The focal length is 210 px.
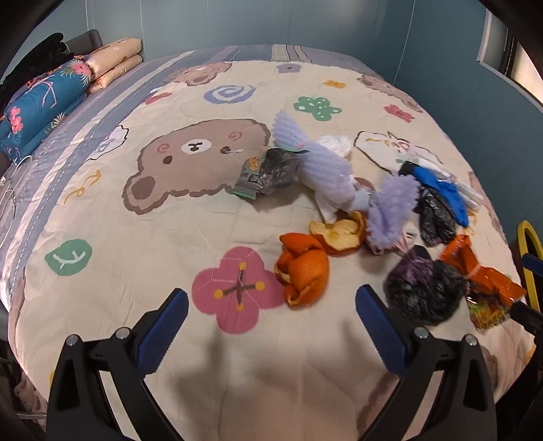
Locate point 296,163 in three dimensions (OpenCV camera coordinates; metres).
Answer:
(0.026, -0.070, 0.207)

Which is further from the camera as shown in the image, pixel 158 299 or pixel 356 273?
pixel 356 273

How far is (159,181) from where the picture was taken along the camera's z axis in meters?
0.248

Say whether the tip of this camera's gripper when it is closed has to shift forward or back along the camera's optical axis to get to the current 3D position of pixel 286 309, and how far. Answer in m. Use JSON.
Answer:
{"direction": "forward", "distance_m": 0.036}

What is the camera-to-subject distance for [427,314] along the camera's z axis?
0.128 meters

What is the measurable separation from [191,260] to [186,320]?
0.200 ft

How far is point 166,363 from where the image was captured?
0.421ft

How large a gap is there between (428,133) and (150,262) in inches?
22.70

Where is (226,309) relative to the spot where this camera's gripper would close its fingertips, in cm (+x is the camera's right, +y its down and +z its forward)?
(-3.7, 3.2, 3.4)

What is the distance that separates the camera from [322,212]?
0.215m

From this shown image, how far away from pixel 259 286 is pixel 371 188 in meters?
0.163

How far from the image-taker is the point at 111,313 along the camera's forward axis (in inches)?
5.68

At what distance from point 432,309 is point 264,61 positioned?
73.9 cm

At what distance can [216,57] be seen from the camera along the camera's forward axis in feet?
2.697

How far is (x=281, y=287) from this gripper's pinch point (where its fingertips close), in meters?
0.052

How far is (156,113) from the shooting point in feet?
1.147

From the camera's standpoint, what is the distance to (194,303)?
0.167m

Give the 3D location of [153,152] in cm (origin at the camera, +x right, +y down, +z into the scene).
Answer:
(-18.8, -12.5, 27.8)

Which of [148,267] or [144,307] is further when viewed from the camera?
[148,267]

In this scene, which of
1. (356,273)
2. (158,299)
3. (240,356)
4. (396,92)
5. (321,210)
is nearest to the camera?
(240,356)

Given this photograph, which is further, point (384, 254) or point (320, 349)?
point (384, 254)

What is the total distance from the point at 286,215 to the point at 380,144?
22.6 centimetres

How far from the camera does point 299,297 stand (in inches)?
6.12

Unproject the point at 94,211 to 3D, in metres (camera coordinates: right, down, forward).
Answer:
(-0.242, -0.026, 0.209)

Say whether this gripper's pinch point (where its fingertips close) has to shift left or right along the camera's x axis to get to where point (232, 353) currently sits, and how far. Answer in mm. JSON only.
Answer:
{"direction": "left", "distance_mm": 30}

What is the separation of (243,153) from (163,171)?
11.7 cm

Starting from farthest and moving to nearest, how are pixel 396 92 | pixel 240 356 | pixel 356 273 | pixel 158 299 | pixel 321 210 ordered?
pixel 396 92 > pixel 321 210 > pixel 356 273 > pixel 158 299 > pixel 240 356
